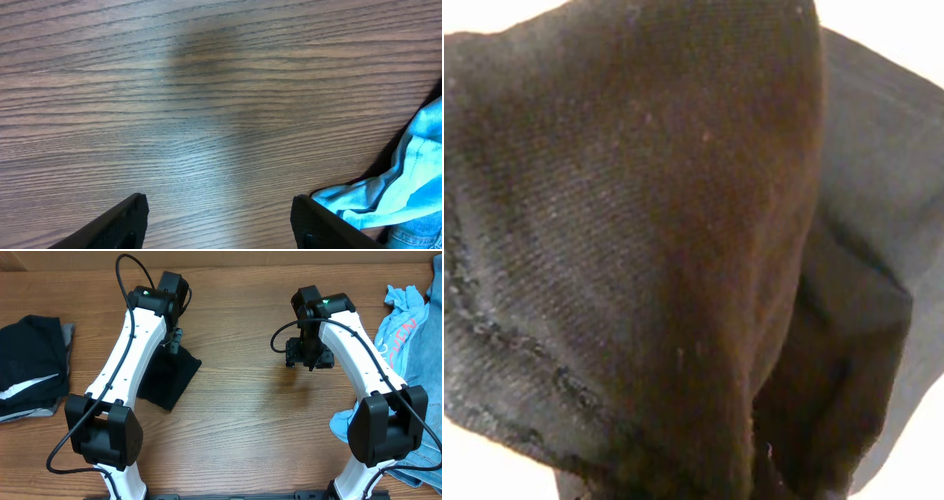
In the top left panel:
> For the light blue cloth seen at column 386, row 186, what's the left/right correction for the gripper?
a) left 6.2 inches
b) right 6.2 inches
b
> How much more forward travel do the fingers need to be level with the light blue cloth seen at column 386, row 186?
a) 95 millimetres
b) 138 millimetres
a
